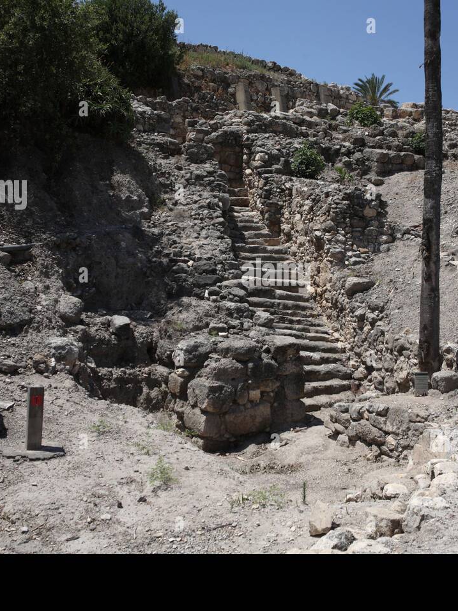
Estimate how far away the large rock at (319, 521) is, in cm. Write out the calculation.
Edges: (319, 501), (319, 536)
Real span ≈ 31.3 cm
Span in pixels = 536 - 501 = 35 px
Focal length ≈ 600 px
Distance from the camera = focal length · real span / span in pixels = 600 · 31.3 / 35 = 536.6 cm
